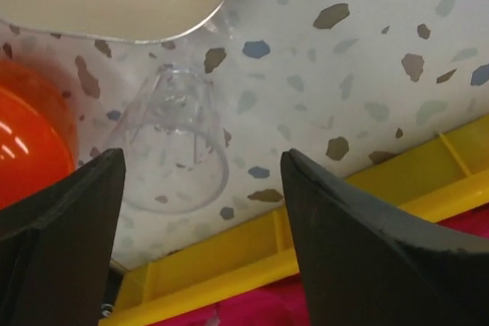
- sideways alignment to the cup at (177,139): left: 0.018 meters
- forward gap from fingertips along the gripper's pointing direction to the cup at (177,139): 0.077 meters
